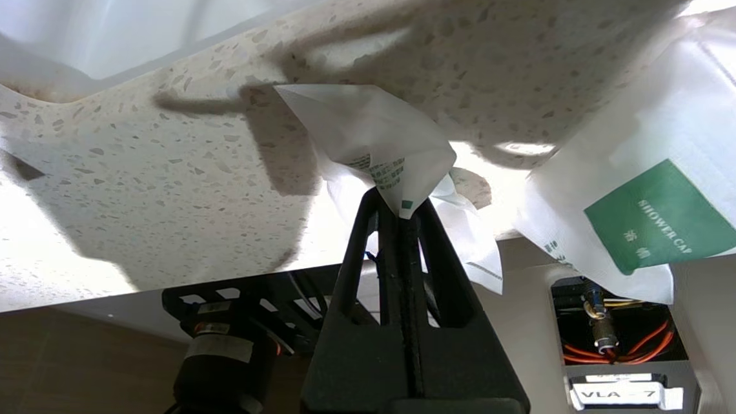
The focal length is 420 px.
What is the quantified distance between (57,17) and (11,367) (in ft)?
4.90

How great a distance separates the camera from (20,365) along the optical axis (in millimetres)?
1206

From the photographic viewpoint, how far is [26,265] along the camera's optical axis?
0.24 m

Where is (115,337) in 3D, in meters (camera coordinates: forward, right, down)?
(1.455, -0.893, 0.461)

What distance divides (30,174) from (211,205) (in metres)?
0.07

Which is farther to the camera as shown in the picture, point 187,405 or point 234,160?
point 187,405

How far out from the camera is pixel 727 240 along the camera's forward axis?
0.10 m

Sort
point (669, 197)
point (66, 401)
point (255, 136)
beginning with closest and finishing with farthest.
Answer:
1. point (669, 197)
2. point (255, 136)
3. point (66, 401)

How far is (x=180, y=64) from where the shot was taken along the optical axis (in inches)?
4.85

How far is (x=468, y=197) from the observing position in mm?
161

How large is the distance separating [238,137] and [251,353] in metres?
0.32

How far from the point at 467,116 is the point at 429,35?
0.03m

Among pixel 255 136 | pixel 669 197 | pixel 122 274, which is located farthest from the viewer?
pixel 122 274

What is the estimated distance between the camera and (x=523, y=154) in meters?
0.14

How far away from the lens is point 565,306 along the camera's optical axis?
0.37m

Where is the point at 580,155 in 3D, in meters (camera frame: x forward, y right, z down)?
(0.121, 0.061, -0.015)

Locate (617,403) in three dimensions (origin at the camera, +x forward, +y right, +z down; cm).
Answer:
(40.2, 24.0, 18.9)

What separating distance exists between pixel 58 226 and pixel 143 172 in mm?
77

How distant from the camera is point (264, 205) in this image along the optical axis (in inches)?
6.69

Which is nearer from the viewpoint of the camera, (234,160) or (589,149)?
(589,149)

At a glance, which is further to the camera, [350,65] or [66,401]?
[66,401]

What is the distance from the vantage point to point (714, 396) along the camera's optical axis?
0.21m
